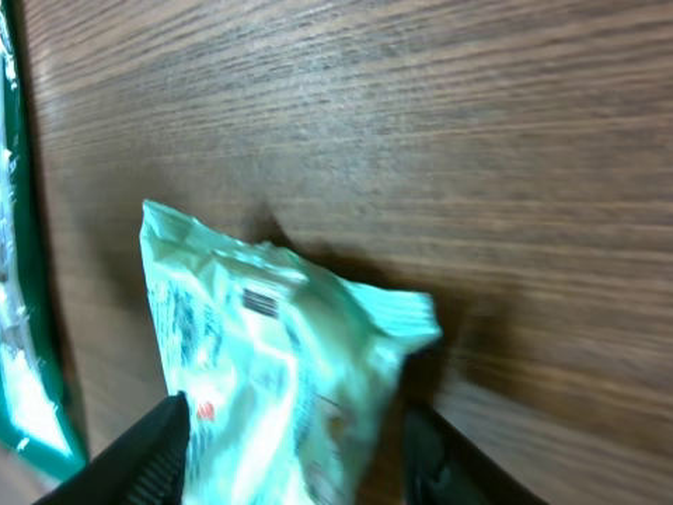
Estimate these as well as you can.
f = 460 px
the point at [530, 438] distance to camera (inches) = 4.0
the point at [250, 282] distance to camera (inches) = 3.9
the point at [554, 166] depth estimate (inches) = 3.5
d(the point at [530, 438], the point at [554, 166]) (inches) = 2.3
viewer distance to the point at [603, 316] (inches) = 3.5
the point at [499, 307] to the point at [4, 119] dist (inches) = 8.4
